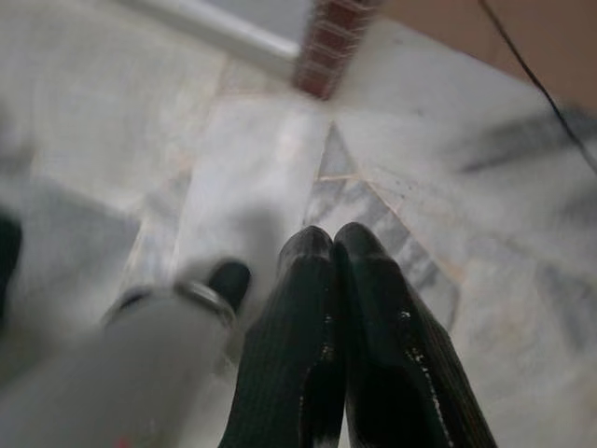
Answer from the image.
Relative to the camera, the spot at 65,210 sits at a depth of 61.2 cm.
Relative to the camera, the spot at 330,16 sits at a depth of 48.5 cm.
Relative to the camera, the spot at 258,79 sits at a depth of 67.3 cm.
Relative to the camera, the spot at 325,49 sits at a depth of 53.4 cm.
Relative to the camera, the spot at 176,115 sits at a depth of 65.5 cm.
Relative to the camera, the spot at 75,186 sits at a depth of 62.0 cm.
